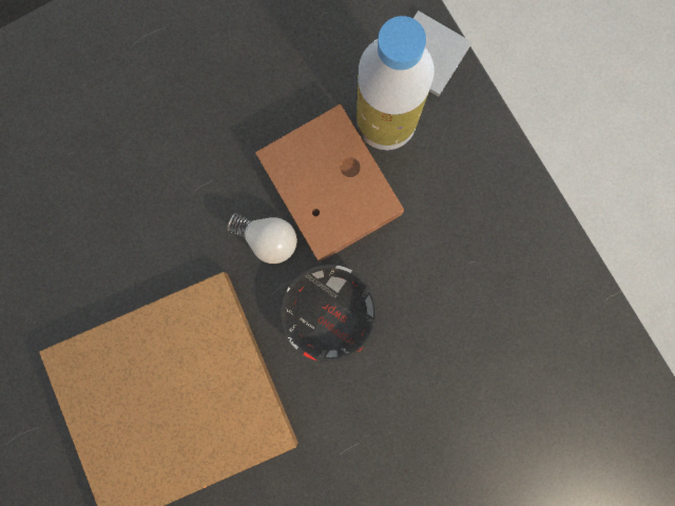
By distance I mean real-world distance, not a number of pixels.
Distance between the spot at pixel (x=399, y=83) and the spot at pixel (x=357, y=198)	124mm
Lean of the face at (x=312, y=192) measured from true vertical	90 deg
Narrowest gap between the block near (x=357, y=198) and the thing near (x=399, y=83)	5mm
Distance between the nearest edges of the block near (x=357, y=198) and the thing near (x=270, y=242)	4mm
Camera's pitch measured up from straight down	6 deg
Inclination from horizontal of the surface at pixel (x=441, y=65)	0 deg
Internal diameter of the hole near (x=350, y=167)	17mm
